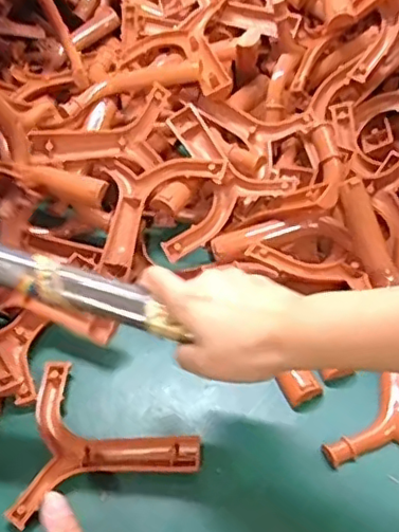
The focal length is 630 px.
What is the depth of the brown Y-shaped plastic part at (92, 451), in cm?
49.3
